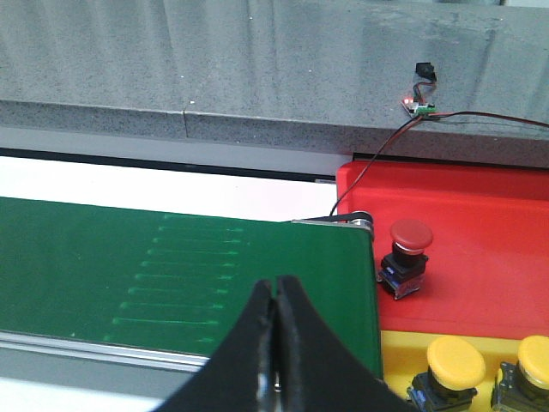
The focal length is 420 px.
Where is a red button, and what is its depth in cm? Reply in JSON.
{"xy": [413, 235], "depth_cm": 39.0}
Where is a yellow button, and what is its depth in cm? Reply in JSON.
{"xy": [458, 368], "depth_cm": 28.8}
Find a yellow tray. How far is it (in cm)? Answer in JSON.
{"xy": [403, 348], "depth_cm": 35.5}
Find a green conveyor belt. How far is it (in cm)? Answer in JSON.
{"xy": [94, 274], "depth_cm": 35.9}
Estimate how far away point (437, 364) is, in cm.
29.1
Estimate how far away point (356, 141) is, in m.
0.53
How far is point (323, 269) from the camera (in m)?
0.36
